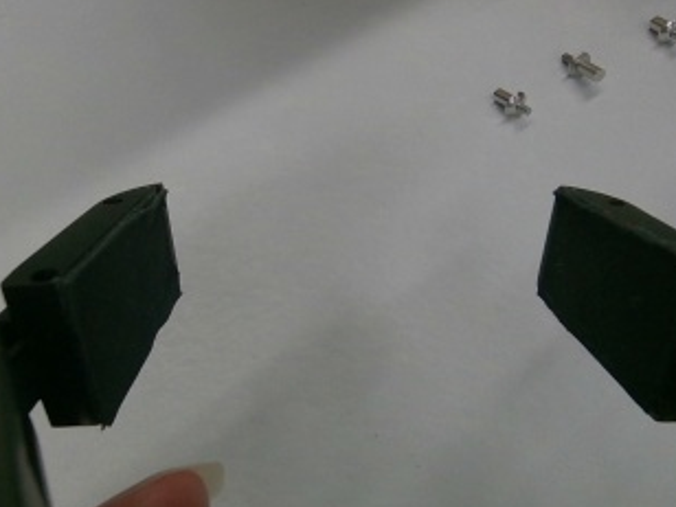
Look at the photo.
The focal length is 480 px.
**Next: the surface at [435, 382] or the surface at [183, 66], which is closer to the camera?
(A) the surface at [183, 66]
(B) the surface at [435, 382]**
B

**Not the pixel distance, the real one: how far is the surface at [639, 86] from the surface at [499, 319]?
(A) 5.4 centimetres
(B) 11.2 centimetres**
B

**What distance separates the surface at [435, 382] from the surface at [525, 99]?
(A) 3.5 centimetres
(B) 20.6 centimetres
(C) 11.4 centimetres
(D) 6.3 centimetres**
C

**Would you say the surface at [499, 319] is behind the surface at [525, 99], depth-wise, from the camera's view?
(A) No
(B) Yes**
A

